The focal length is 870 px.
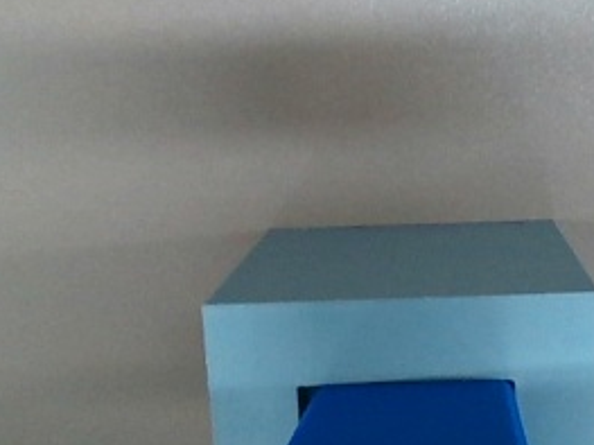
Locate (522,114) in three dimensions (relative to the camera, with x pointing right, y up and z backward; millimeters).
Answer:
(69, 33, -259)

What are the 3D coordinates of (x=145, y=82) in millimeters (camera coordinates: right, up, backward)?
(-44, 42, -275)

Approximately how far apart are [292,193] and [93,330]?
0.077 meters

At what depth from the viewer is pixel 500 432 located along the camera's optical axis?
15.5 centimetres

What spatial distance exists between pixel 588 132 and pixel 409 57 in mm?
59

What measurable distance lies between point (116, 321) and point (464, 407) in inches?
5.81

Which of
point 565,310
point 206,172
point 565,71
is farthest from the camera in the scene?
point 206,172

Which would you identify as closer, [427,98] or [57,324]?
[427,98]

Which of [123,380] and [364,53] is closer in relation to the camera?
[364,53]

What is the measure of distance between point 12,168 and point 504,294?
166 millimetres

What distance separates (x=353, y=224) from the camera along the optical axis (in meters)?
0.274

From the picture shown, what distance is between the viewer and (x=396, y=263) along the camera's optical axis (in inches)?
8.92

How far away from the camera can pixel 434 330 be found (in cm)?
19.3

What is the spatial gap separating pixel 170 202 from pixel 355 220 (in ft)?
0.188

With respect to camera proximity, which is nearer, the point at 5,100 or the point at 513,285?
the point at 513,285

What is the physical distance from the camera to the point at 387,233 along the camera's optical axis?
262 millimetres

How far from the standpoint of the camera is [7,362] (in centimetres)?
29.8

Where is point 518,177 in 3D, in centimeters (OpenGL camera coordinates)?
(6.8, 1.4, -26.3)

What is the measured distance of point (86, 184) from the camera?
0.284 metres

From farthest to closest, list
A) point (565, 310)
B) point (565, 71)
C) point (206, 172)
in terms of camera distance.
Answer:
point (206, 172)
point (565, 71)
point (565, 310)

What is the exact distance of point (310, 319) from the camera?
0.645 ft

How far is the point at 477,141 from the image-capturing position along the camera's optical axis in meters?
0.263

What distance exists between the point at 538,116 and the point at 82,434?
0.178 metres
